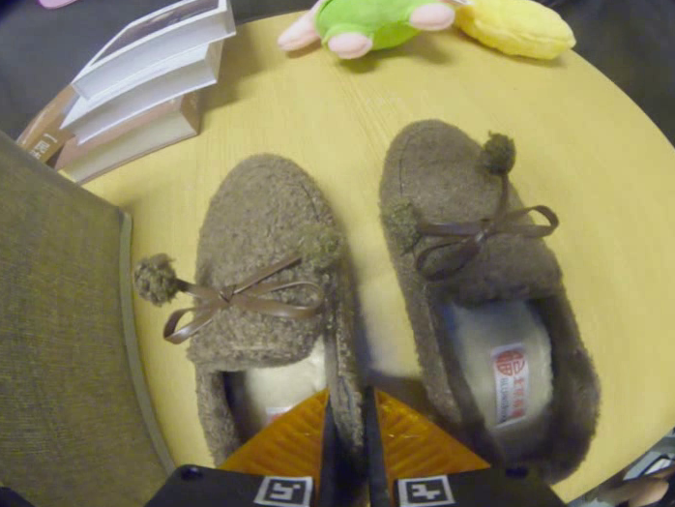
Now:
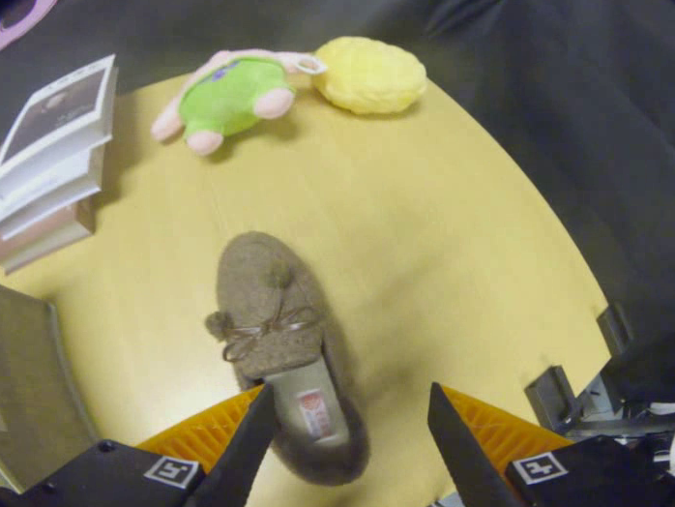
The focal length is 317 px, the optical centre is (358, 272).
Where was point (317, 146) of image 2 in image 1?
[472, 73]
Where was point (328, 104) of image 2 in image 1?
[473, 42]
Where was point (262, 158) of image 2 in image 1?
[413, 74]
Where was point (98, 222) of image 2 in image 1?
[206, 123]
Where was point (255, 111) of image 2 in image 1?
[412, 21]
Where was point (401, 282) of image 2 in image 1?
[588, 223]
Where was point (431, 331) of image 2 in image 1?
[617, 286]
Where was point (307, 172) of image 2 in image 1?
[470, 93]
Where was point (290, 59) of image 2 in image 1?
out of view
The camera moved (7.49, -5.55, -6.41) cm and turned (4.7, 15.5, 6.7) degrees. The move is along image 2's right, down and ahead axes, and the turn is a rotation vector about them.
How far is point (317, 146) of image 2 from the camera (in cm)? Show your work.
Same point in image 1: (472, 73)
Lens distortion: too large to triangulate
Depth ≈ 37.3 cm
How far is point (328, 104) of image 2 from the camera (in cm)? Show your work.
Same point in image 1: (473, 42)
Lens distortion: too large to triangulate
Depth ≈ 41.5 cm
